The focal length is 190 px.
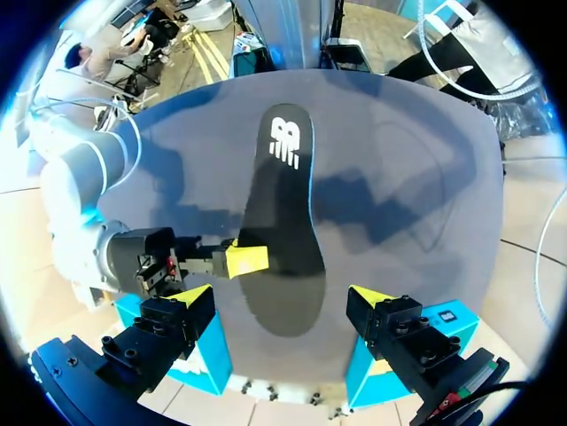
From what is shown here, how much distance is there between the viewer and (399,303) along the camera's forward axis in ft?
0.198

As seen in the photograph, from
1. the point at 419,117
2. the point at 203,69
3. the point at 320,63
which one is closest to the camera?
the point at 419,117

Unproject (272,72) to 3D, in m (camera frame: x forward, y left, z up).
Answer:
(0.376, 0.024, 0.372)

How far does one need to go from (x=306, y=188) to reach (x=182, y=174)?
405mm

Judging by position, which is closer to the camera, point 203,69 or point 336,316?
point 336,316

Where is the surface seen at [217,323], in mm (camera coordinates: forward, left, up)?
(462, 188, -309)

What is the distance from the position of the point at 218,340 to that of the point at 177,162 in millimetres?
523

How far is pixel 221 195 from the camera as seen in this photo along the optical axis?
1.417 feet

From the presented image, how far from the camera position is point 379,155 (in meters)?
0.368

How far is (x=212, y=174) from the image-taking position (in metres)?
0.429

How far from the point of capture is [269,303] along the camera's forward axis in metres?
0.181

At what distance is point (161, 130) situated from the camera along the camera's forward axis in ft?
1.438

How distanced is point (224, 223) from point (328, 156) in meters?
0.285

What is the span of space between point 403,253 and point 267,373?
57.9cm

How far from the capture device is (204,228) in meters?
0.448

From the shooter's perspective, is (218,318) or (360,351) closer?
(360,351)

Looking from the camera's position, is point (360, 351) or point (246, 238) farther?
point (360, 351)

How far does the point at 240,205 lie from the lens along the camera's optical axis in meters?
0.427

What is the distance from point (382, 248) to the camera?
1.282 ft

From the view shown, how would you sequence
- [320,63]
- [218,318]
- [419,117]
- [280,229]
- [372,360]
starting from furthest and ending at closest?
[320,63] > [218,318] > [419,117] > [372,360] > [280,229]

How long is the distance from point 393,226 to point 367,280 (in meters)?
0.144

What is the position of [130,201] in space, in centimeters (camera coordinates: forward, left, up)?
(48.5, 51.5, 5.3)

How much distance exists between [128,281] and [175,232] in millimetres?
346
